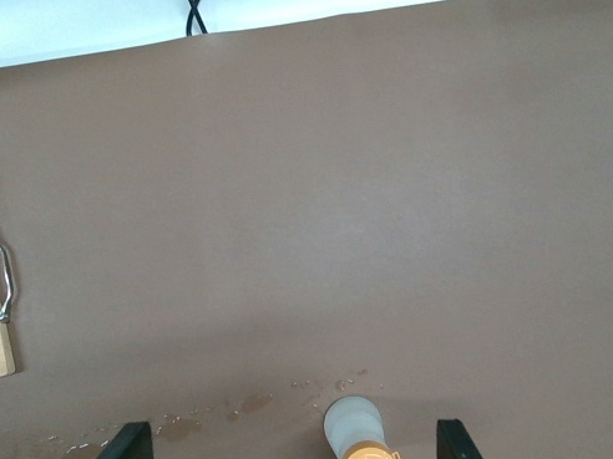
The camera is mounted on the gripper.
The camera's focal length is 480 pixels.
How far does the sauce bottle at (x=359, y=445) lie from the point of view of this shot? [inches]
It's 17.4 in away.

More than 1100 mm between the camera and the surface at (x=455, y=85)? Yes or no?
no

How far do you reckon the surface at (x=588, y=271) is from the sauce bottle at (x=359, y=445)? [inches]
roughly 15.2 in

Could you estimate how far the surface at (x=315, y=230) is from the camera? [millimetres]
Maybe 607 mm.

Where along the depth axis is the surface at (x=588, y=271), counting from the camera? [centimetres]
60.4 cm from the camera.

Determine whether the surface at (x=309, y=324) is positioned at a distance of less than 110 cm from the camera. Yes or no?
yes

